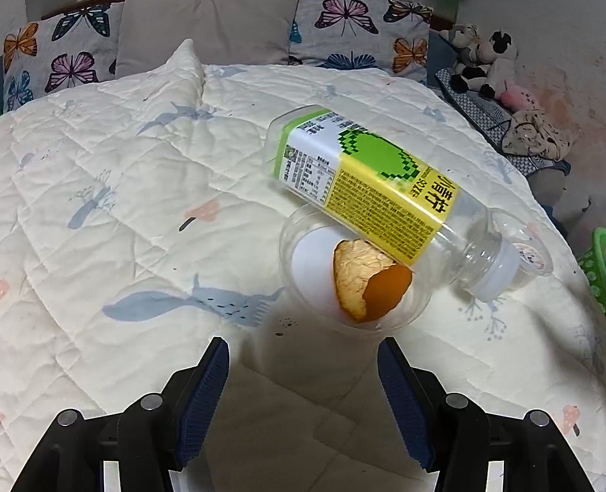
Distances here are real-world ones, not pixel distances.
From the spot at column 224, row 16 to the spot at column 502, row 201 it is 923 mm.
Seen from the camera, the spot at column 502, row 201 lies at a depth of 268 mm.
The estimated depth of the spot at column 242, row 103 from the camera is 295 mm.
In the comparison between the spot at column 224, row 16 and the spot at column 179, row 121, the closer to the camera is the spot at column 179, row 121.
In the depth comparison of the spot at column 284, row 242 and the spot at column 148, row 408, the closer one is the spot at column 148, row 408.
